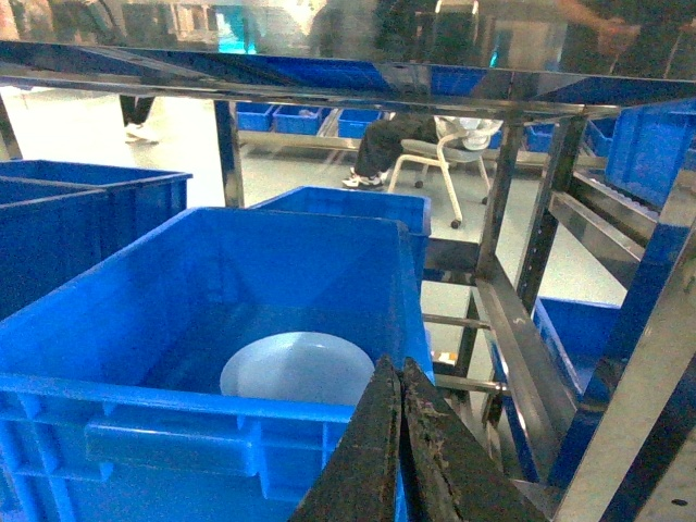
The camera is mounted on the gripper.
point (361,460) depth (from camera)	6.9 cm
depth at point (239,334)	63.9 cm
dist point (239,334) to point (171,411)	37.9 cm
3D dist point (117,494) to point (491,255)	88.9 cm
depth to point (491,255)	102.3 cm
